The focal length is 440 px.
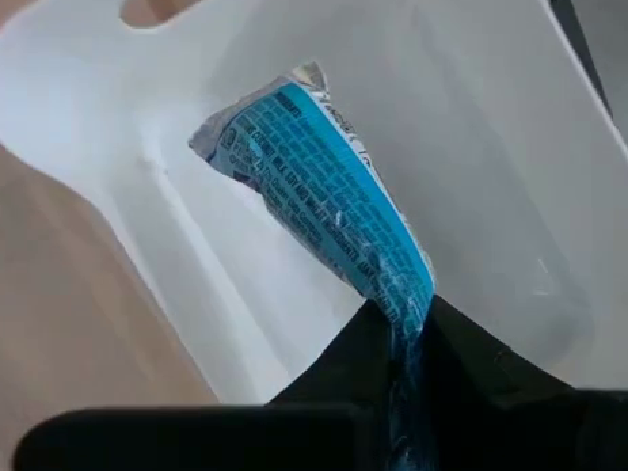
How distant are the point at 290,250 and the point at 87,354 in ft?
0.339

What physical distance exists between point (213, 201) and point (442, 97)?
4.14 inches

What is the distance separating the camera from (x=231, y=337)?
19.6 cm

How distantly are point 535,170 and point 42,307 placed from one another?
22.1 centimetres

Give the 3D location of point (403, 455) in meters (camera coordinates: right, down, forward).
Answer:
(0.017, 0.043, 0.084)

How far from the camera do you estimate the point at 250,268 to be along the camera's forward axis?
19.3 centimetres

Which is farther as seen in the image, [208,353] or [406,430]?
[208,353]

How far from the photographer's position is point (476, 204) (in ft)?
0.580

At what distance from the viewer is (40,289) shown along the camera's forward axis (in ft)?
0.676

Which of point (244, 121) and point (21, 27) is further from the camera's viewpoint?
point (21, 27)

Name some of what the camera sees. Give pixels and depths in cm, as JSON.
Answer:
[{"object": "blue granola bar", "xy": [327, 182], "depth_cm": 8.9}]

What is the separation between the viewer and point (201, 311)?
198 mm

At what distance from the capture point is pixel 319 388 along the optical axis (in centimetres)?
6.2

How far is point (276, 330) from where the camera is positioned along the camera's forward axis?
0.629 feet

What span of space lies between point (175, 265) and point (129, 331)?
0.121 feet

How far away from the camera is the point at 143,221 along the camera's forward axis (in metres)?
0.197

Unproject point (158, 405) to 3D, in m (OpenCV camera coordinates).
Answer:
(-0.069, 0.076, 0.203)

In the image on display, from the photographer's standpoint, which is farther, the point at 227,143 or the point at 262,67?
the point at 262,67
